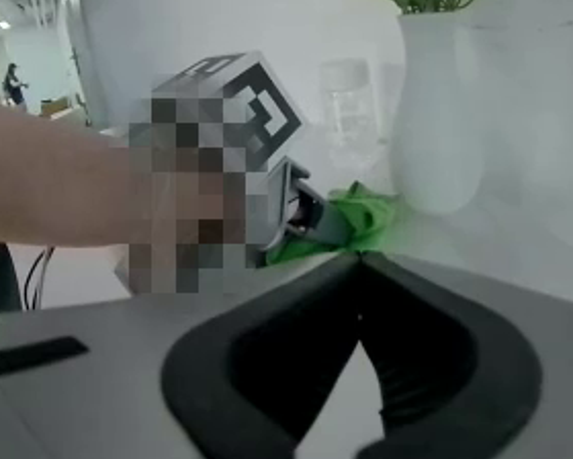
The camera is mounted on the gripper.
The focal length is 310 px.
Point <422, 169> is at a depth of 276 millimeters.
Going straight from point <471, 103> to point <138, 44> covers 1474 millimeters.
Seen from the camera, of point <524, 113> and point <138, 44> the further one is point <138, 44>.
The camera is separated from point <84, 13> by 2155 millimeters.
